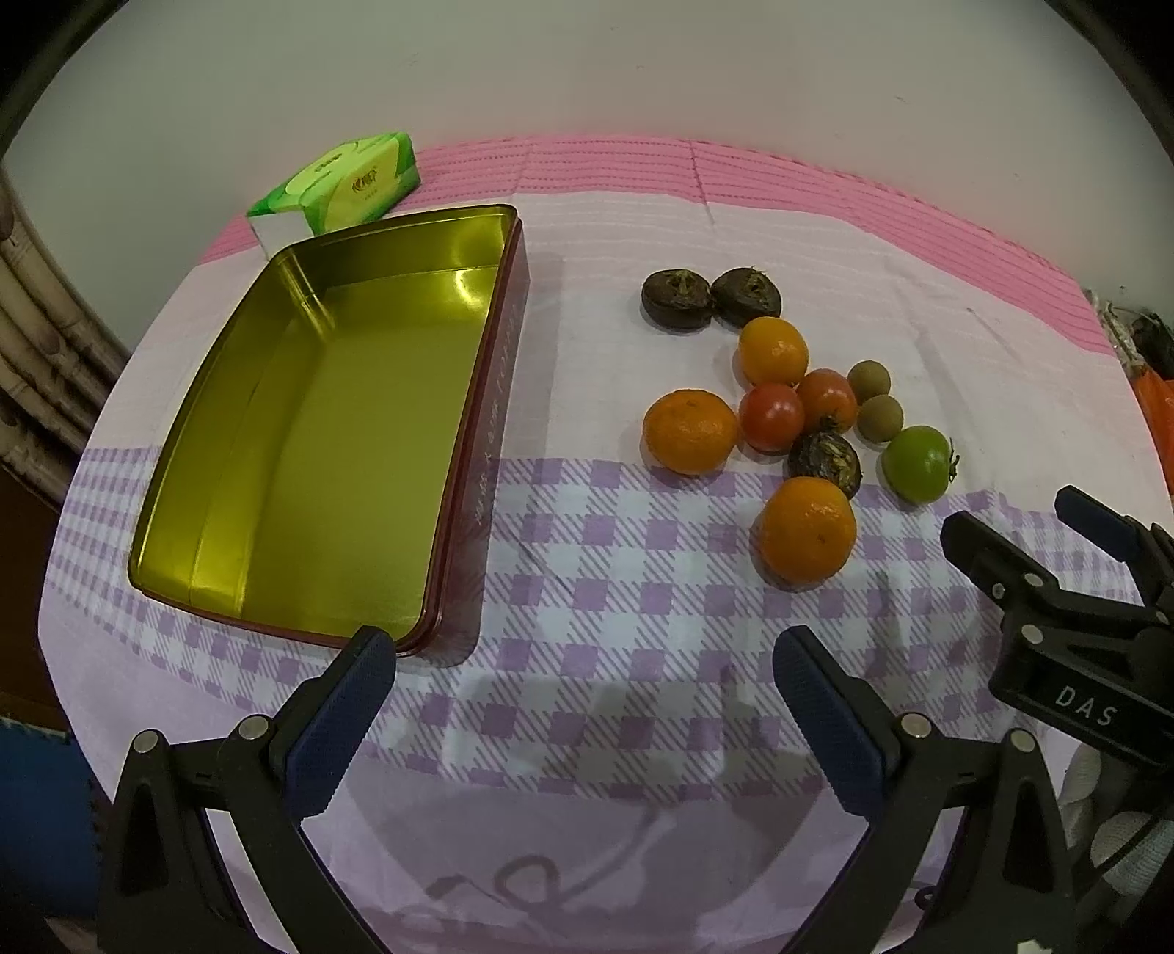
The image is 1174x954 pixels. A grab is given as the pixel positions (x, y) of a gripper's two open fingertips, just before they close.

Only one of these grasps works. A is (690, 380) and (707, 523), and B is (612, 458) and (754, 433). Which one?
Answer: A

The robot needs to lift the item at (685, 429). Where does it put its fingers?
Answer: [[675, 385], [699, 515]]

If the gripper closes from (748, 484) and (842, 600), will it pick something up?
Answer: Yes

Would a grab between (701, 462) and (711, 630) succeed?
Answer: No

